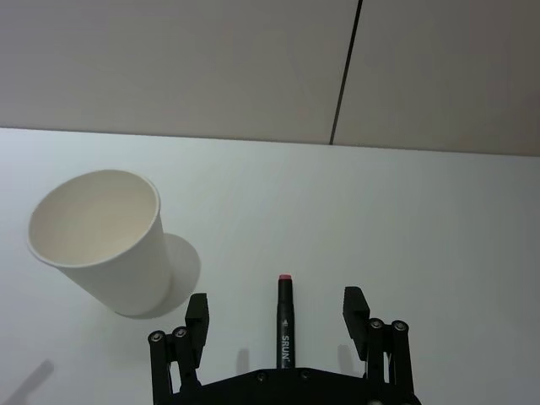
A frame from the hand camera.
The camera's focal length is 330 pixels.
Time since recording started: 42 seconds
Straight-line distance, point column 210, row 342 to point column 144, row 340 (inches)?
2.3
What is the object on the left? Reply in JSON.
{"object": "white cup"}
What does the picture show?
A black robot gripper is open around a black marker on a white table, with a white cup to the left.
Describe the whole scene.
A white cup and a black marker with a red end are on a white surface. A black two-fingered gripper reaches in from the bottom edge, with the marker between its fingers. Behind the surface is a plain, light-coloured panelled background with a dark vertical seam.
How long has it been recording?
42 seconds
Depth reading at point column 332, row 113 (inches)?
16.6
